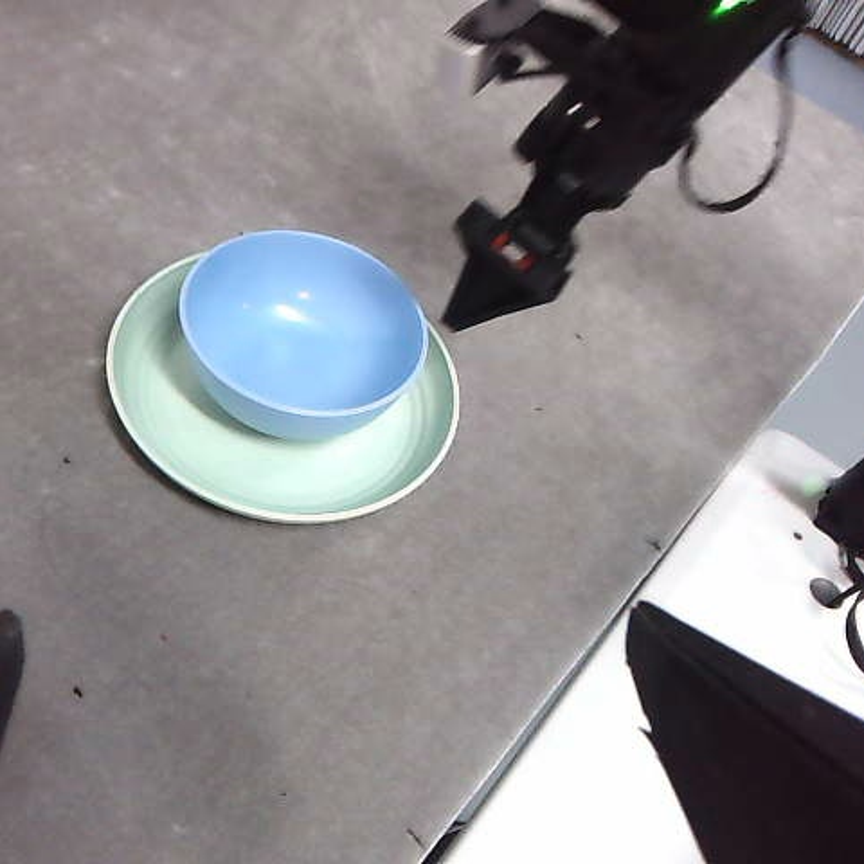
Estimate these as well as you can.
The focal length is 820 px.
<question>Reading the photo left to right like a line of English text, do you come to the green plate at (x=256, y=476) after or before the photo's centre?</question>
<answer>before</answer>
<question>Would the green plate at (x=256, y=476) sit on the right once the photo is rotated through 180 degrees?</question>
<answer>yes</answer>
